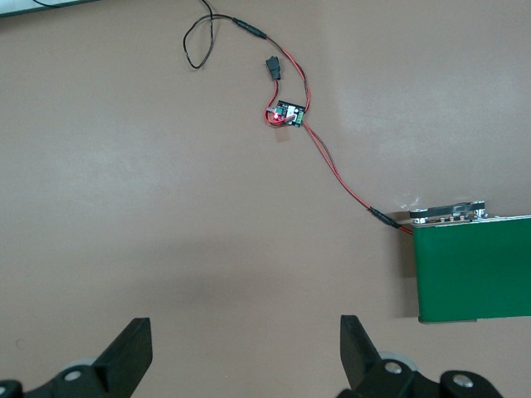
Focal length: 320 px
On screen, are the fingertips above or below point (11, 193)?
below
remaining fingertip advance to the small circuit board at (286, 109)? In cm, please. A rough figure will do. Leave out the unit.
41
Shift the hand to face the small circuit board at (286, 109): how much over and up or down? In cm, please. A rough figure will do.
4 to the right, 19 up
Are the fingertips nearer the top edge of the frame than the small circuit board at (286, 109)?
no
